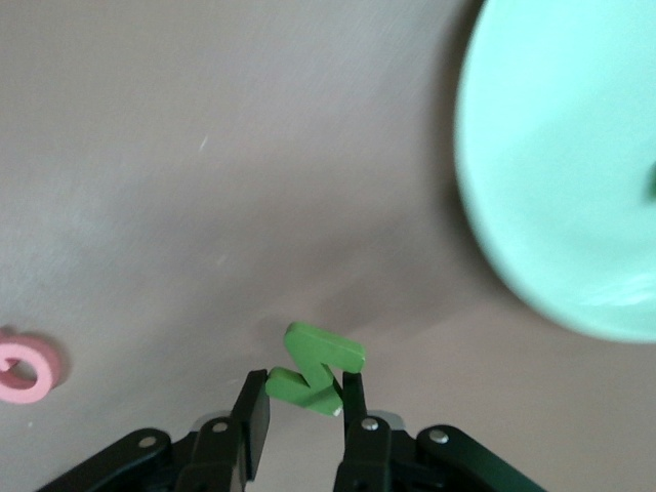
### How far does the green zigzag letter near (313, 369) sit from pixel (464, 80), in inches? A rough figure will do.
5

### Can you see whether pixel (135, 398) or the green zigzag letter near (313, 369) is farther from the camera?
pixel (135, 398)

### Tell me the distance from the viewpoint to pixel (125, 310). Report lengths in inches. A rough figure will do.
7

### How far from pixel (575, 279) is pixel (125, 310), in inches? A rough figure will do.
8

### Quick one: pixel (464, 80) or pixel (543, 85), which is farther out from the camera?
pixel (543, 85)

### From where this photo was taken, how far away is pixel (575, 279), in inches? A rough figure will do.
7

